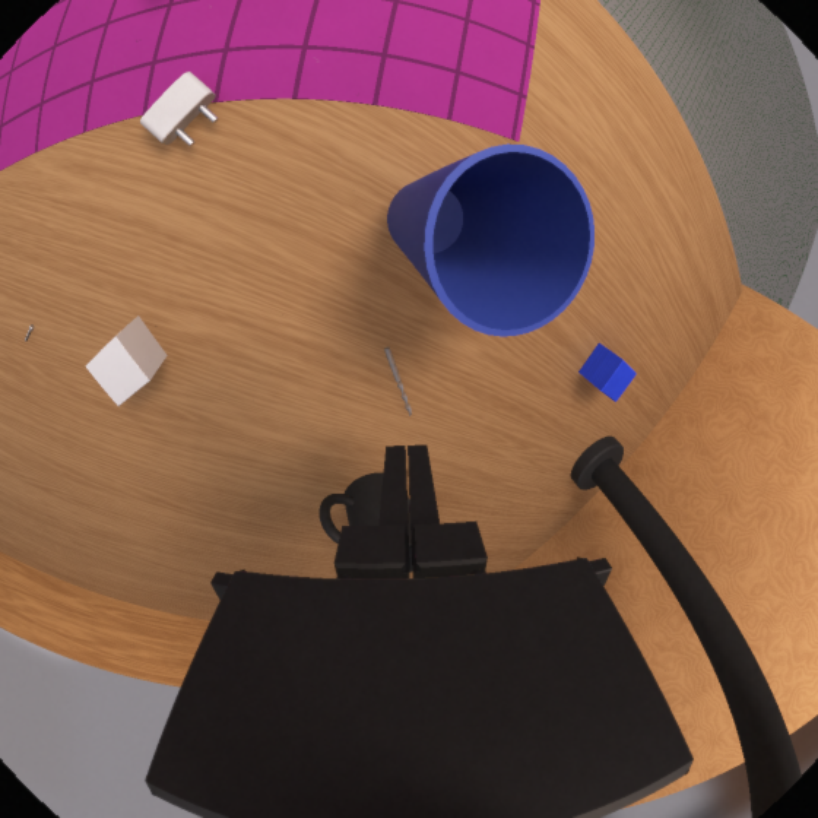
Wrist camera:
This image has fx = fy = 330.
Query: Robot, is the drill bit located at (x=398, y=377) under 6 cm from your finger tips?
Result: no
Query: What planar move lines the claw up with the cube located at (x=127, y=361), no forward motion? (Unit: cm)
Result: left: 17.4 cm and up: 5.5 cm
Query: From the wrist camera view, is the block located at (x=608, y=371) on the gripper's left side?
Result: no
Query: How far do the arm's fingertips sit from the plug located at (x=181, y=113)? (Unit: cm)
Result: 23.5 cm
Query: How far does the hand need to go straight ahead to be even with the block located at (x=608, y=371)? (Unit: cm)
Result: 13.6 cm
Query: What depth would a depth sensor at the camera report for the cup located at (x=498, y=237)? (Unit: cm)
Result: 17.2 cm
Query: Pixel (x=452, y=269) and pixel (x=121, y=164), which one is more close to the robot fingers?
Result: pixel (x=452, y=269)
